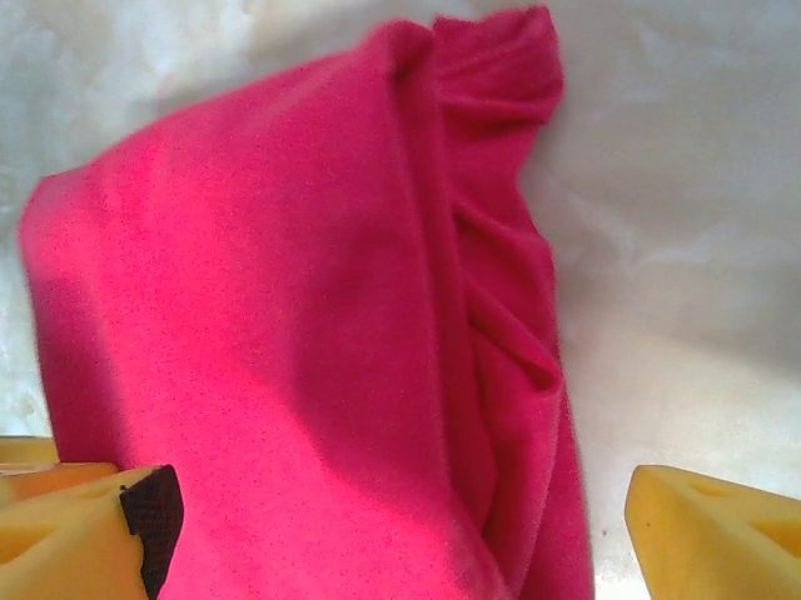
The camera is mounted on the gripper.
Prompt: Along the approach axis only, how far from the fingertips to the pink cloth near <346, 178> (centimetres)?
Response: 5.6

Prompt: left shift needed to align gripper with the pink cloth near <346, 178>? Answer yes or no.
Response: Yes

